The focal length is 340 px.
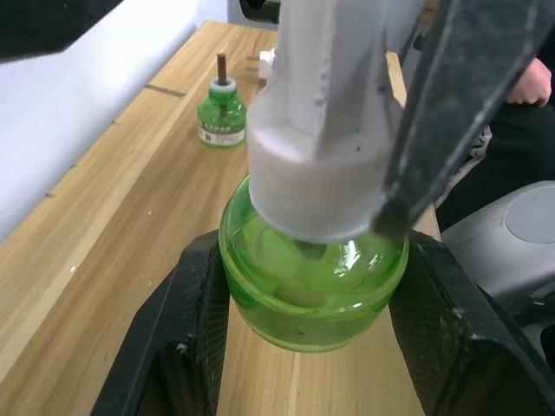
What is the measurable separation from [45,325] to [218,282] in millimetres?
156

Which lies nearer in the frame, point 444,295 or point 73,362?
point 444,295

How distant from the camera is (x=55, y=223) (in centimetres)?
21.9

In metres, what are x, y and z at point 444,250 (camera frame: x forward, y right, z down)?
(0.072, 0.036, 0.009)

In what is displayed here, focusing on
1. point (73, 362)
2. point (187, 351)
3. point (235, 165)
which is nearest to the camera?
point (187, 351)

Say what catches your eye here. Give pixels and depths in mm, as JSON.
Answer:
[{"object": "capless green liquid bottle", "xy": [218, 117], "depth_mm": 282}]

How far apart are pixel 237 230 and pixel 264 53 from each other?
34.9 centimetres

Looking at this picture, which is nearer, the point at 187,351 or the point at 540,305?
the point at 187,351

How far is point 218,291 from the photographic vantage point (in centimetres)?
7.1

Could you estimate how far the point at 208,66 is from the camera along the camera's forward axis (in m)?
0.39

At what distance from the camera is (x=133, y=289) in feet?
0.63

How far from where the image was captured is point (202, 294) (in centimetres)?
6.4

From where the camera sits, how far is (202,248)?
0.07 m

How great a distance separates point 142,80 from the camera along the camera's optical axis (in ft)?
1.10

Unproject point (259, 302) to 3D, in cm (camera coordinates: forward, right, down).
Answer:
(6.9, -0.4, 1.9)

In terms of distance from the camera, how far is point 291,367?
171mm

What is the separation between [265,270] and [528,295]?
1.035 ft
